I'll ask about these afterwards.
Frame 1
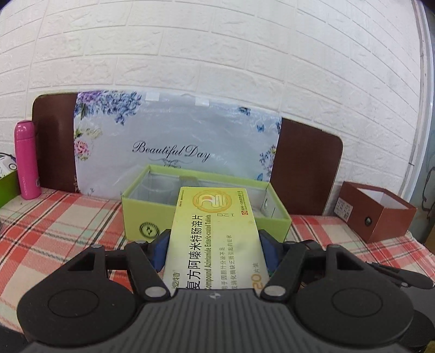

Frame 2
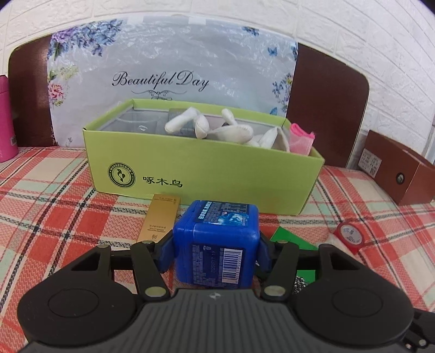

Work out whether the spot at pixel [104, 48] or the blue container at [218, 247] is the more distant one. the spot at pixel [104, 48]
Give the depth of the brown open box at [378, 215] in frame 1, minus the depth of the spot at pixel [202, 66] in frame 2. 8.2 cm
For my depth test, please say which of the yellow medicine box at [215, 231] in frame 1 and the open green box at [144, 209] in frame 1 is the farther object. the open green box
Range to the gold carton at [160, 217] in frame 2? about 20.1 cm
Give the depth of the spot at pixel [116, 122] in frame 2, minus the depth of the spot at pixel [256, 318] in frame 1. 21.6 cm
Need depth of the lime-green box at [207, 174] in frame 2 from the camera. about 21.6 cm
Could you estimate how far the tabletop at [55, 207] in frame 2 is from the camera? about 19.8 cm
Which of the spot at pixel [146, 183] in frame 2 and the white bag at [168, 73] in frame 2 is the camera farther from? the white bag at [168, 73] in frame 2
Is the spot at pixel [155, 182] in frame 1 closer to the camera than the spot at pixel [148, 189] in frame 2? no
